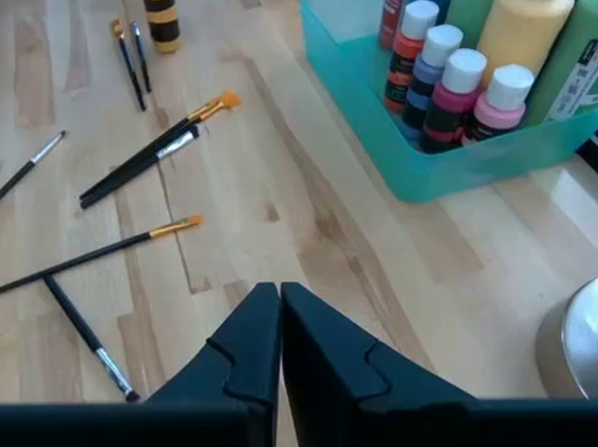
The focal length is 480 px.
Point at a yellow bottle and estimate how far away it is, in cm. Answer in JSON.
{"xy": [532, 3], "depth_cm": 31.6}
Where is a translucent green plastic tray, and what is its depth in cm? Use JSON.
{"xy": [341, 3], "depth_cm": 49.1}
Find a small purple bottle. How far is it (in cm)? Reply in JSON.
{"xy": [445, 37], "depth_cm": 36.2}
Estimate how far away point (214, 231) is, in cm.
39.0
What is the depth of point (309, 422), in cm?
8.3
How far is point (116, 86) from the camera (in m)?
0.51
